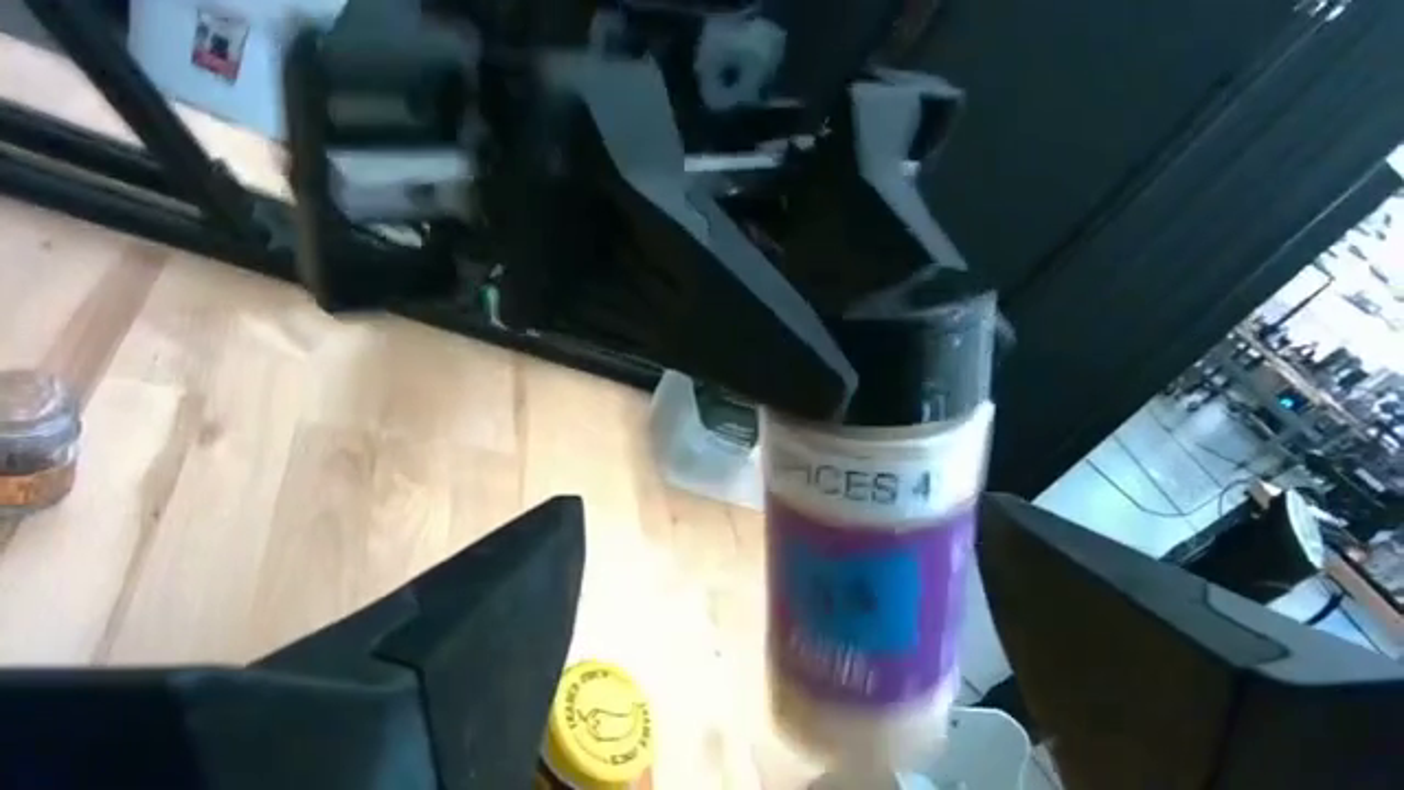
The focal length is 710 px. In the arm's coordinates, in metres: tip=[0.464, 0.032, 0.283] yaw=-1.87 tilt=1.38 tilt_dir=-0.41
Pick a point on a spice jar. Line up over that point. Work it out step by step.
Spice jar: pixel (876, 551)
Where the gripper would land: below the image
Gap right in the image ≈ 0.027 m
Gap up in the image ≈ 0.012 m
Image right, in the arm's axes = (cos(yaw), sin(yaw)) = (cos(-1.87), sin(-1.87)) = (-0.295, -0.956)
Image up, in the arm's axes = (-sin(yaw), cos(yaw)) = (0.956, -0.295)
Move = gap right × image right + gap up × image up = 0.027 × (-0.295, -0.956) + 0.012 × (0.956, -0.295) = (0.004, -0.029) m
New position = tip + move = (0.464, 0.032) + (0.004, -0.029) = (0.468, 0.003) m
Length of the move = √(0.004² + (-0.029)²) = 0.029 m
Lined up already (within 0.02 m)? 0.029 ≥ 0.02, so no
